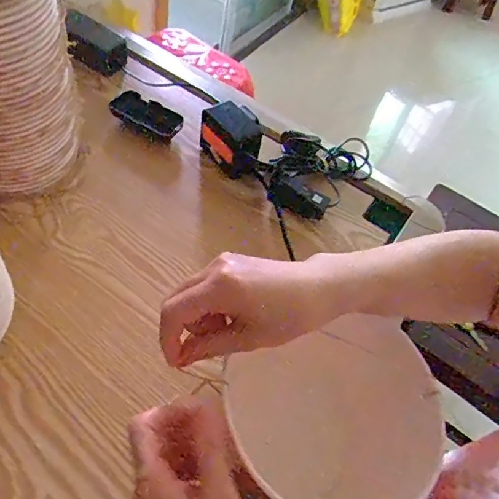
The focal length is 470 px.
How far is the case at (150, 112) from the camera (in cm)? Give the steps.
Edges: (113, 98), (178, 131)
Real span ≈ 10.6 cm
Span in pixels = √((178 − 113)² + (131 − 98)²) = 73 px
Distance from the camera = focal length × real span / span in pixels = 470 × 10.6 / 73 = 68.2 cm
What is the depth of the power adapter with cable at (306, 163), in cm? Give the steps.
Edges: (262, 168), (372, 168)
Real span ≈ 15.0 cm
Span in pixels = 372 − 262 = 110 px
Distance from the camera = focal length × real span / span in pixels = 470 × 15.0 / 110 = 64.1 cm
